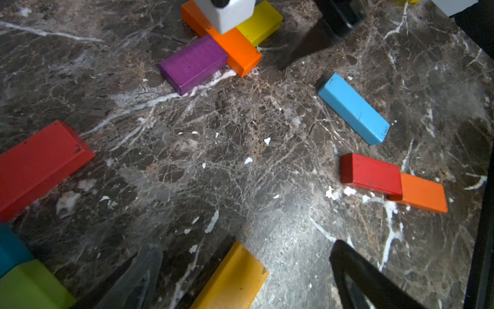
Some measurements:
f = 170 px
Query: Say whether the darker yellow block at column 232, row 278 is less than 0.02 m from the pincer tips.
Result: No.
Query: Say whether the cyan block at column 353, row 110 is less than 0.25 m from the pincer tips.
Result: Yes.
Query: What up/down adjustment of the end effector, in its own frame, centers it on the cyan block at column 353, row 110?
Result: Up: 0.038 m.
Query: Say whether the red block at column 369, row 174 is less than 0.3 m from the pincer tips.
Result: Yes.
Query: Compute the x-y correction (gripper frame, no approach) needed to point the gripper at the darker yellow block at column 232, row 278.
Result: Left: 0.007 m / down: 0.041 m.
